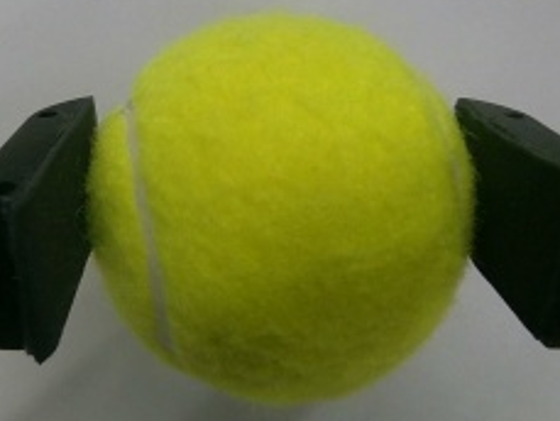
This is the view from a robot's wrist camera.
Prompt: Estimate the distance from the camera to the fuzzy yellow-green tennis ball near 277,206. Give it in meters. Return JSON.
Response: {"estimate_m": 0.060}

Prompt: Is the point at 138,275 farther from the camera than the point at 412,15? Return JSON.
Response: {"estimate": false}

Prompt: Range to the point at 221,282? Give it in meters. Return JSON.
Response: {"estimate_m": 0.062}

